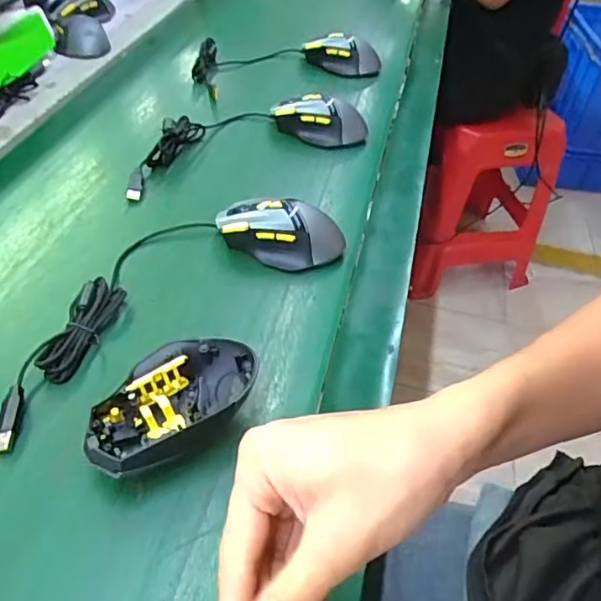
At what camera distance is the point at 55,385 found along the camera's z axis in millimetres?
406

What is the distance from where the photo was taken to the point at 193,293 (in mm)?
485

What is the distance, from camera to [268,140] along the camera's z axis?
66.5 cm

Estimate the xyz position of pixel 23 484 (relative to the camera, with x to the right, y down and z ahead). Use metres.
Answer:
(-0.177, 0.118, 0.359)

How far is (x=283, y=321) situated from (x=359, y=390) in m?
0.088

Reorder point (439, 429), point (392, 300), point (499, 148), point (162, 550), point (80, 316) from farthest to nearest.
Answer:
point (499, 148), point (392, 300), point (80, 316), point (162, 550), point (439, 429)

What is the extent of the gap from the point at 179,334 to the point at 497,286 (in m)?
1.336

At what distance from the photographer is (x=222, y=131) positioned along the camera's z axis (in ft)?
2.166

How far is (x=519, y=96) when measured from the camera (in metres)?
1.311

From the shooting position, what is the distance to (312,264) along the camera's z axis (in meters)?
0.517

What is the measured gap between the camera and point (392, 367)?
43.8 centimetres

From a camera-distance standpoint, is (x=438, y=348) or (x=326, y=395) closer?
(x=326, y=395)

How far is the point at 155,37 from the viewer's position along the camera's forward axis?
105.1 centimetres

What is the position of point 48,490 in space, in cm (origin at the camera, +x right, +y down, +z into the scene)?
(-16.1, 12.1, 35.8)

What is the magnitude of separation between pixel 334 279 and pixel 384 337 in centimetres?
8.0

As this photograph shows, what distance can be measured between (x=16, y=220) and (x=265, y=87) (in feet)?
1.392

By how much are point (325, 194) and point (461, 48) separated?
0.706 metres

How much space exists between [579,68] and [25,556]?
200.1cm

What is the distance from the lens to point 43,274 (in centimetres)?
47.7

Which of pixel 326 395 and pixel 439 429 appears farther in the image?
pixel 326 395

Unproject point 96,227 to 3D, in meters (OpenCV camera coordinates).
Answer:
(-0.190, -0.068, 0.523)

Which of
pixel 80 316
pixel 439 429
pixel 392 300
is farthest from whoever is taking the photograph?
pixel 392 300

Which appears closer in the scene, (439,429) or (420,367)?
(439,429)
